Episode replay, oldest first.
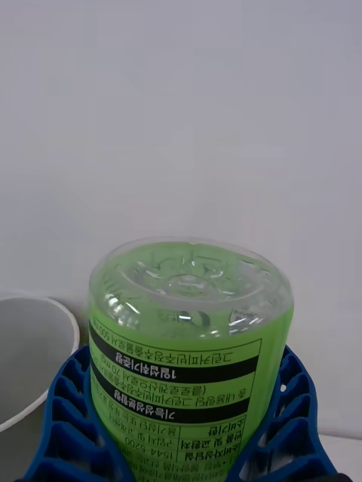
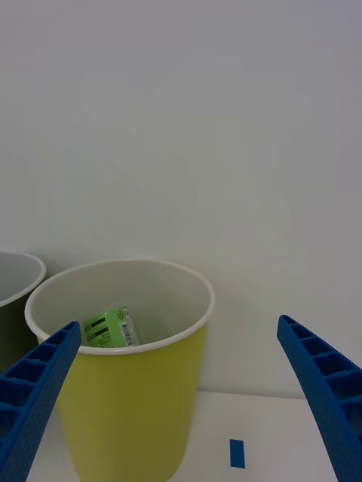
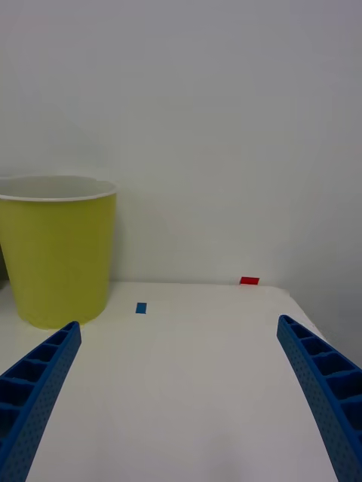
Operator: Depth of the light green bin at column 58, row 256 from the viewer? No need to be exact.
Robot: 0.44 meters
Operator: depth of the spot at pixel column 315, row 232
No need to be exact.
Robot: 0.66 meters
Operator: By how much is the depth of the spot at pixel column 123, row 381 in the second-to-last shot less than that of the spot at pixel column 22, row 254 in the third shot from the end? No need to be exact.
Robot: 0.13 meters
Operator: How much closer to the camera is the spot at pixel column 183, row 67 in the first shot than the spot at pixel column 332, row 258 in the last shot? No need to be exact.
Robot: 0.42 meters
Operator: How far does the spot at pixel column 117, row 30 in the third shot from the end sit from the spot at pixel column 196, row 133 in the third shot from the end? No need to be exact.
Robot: 0.11 meters
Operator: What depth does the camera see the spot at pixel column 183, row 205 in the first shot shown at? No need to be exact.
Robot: 0.32 meters
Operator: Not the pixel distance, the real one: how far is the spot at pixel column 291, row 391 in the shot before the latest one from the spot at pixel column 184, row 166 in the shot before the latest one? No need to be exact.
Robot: 0.41 meters
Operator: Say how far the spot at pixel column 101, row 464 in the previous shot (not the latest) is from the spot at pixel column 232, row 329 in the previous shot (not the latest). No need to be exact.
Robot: 0.24 meters
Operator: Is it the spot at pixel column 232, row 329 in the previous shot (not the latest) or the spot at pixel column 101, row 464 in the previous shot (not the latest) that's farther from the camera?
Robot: The spot at pixel column 232, row 329 in the previous shot (not the latest)
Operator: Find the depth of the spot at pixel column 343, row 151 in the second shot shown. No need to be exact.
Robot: 0.36 meters
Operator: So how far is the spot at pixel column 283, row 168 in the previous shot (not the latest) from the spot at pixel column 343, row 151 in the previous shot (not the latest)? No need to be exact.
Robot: 0.07 meters
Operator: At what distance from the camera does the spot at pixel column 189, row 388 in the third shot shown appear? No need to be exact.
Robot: 0.41 meters
